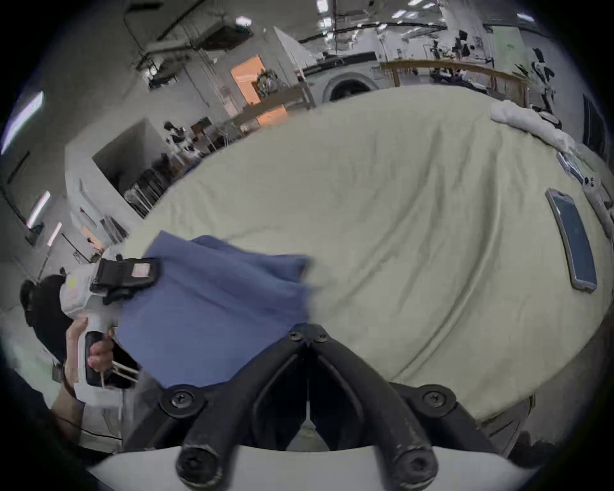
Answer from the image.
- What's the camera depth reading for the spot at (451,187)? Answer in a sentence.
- The spot at (451,187) sits about 175 mm away.
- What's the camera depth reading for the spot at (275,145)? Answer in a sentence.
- The spot at (275,145) sits about 513 mm away.
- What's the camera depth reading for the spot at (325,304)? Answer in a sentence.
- The spot at (325,304) sits about 166 mm away.
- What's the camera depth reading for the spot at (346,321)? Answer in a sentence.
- The spot at (346,321) sits about 148 mm away.
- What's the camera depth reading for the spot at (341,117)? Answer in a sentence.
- The spot at (341,117) sits about 477 mm away.
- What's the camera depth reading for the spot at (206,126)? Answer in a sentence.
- The spot at (206,126) sits about 4188 mm away.
